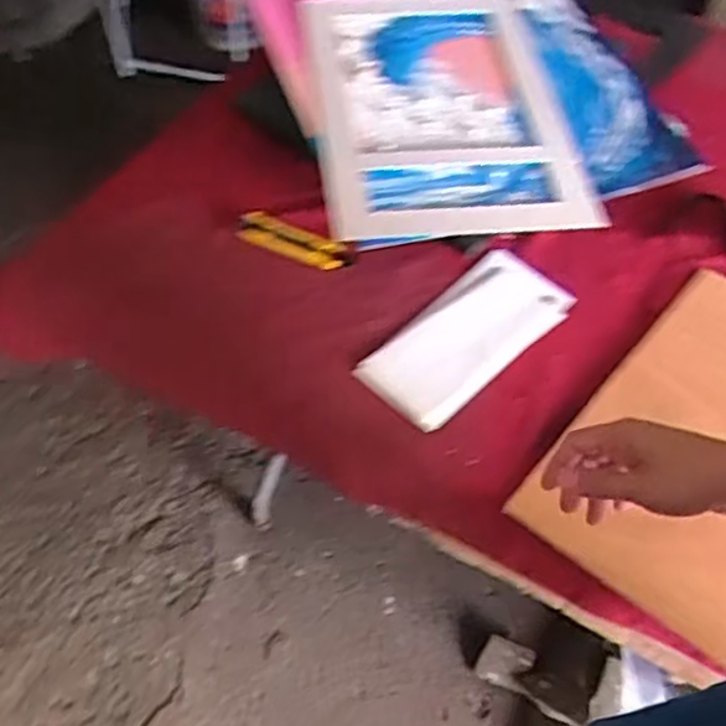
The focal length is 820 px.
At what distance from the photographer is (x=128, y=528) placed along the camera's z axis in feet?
5.181

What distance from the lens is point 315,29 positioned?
105.8 cm

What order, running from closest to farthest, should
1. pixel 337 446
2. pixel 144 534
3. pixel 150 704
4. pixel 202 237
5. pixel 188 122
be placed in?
pixel 337 446
pixel 202 237
pixel 188 122
pixel 150 704
pixel 144 534

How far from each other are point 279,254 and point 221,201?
0.102 m

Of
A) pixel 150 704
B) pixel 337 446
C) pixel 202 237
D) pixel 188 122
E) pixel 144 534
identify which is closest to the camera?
pixel 337 446

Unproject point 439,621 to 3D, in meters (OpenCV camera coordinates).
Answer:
(0.138, 0.467, 1.475)

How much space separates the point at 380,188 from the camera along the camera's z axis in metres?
0.881

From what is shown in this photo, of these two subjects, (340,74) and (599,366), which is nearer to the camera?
(599,366)

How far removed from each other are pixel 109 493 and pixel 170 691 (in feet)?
1.353

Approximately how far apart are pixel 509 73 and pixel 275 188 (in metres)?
0.324

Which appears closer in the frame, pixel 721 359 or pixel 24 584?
pixel 721 359

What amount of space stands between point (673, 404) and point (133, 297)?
0.592 m

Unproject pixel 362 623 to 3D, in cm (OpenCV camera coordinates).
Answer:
(-0.1, 47.3, 147.6)

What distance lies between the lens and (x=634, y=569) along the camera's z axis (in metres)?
0.761

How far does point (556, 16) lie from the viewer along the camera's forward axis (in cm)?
109.2

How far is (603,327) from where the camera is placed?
909 mm

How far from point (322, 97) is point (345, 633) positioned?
93.5 cm

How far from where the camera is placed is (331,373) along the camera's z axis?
0.862 metres

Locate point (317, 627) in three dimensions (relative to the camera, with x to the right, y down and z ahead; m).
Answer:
(-0.082, 0.479, 1.472)

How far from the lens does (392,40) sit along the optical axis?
3.491ft

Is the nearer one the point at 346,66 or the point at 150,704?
the point at 346,66

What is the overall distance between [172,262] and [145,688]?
830mm

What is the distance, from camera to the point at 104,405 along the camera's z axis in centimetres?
171.7
